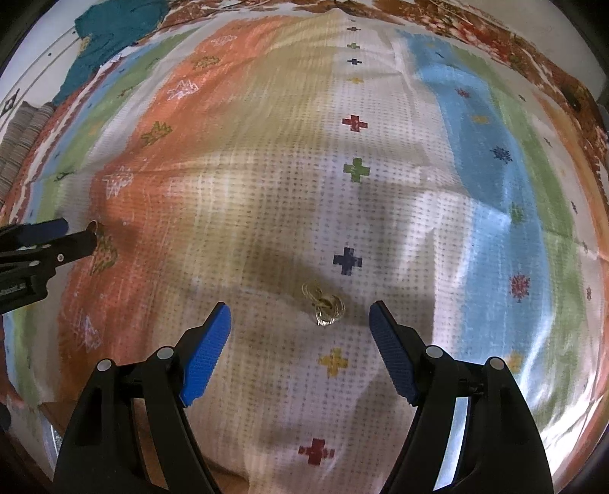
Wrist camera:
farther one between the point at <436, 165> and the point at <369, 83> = the point at <369, 83>
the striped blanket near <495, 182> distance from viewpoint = 136 millimetres
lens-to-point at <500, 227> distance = 127 millimetres
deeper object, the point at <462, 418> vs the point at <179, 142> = the point at <179, 142>
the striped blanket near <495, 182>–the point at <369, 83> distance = 146 millimetres
